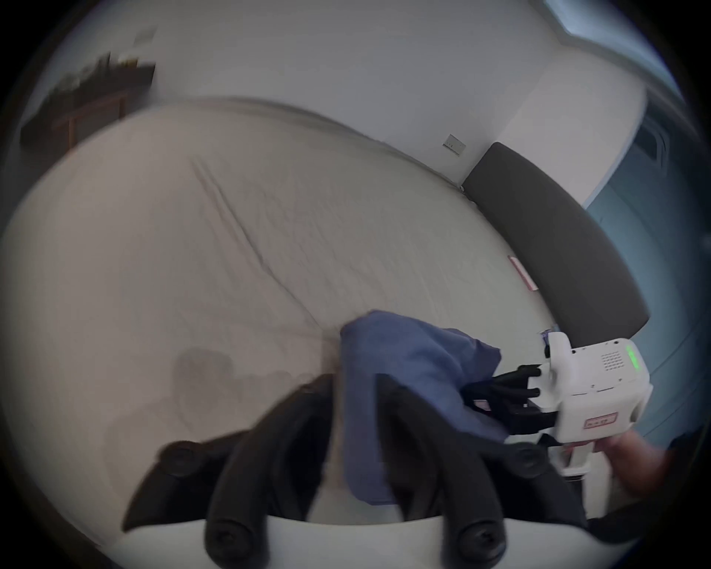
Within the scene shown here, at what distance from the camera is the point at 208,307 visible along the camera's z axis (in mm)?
162

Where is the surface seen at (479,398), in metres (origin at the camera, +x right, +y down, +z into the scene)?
(0.148, 0.136, 0.200)

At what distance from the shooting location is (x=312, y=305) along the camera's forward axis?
0.715 feet

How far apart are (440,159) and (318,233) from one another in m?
1.418

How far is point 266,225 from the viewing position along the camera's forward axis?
0.256 metres

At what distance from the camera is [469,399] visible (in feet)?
0.690

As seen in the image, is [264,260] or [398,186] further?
[398,186]

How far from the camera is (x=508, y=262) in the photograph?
2.569ft

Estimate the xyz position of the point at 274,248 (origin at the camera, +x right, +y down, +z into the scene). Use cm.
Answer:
(-9.8, -4.4, 24.0)

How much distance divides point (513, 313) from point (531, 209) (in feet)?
2.901

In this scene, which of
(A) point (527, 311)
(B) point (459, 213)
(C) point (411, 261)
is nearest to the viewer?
(C) point (411, 261)

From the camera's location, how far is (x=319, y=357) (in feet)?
0.612

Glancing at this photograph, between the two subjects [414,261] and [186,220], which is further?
[414,261]

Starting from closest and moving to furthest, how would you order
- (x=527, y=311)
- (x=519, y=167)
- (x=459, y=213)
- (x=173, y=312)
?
(x=173, y=312), (x=527, y=311), (x=459, y=213), (x=519, y=167)

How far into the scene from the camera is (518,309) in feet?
1.729

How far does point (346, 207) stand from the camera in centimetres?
38.0

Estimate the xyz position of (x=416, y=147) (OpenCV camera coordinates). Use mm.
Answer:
(399, -910, 1168)

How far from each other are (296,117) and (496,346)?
1.116m

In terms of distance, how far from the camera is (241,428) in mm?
118

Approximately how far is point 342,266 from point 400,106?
1256 mm

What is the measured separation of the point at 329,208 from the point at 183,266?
0.253m

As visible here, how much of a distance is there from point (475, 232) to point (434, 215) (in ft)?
0.934

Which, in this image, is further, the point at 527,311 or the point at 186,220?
the point at 527,311
